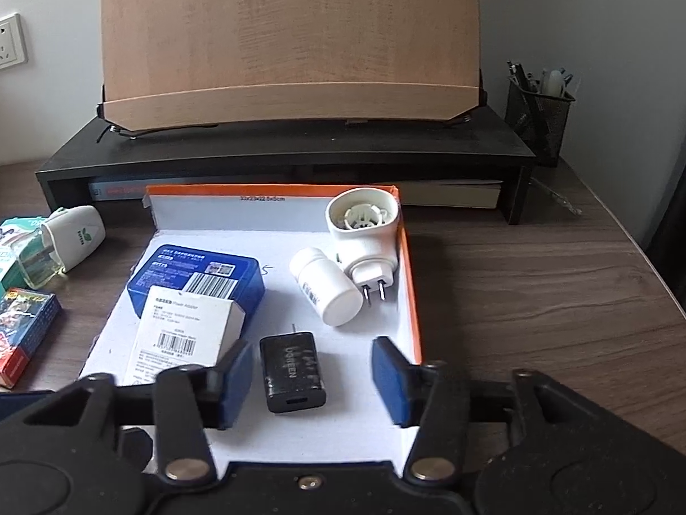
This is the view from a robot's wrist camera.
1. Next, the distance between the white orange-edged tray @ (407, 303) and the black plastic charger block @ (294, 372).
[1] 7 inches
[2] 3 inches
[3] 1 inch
2
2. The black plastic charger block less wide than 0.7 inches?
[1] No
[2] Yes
1
